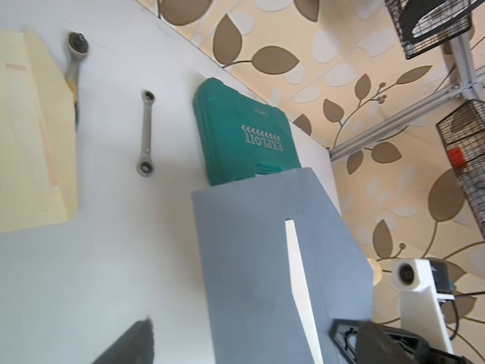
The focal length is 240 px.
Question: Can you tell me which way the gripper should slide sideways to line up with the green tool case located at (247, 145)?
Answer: left

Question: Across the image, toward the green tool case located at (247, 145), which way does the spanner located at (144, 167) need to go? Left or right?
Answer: right

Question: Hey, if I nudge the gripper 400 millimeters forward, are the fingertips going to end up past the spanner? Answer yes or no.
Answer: yes

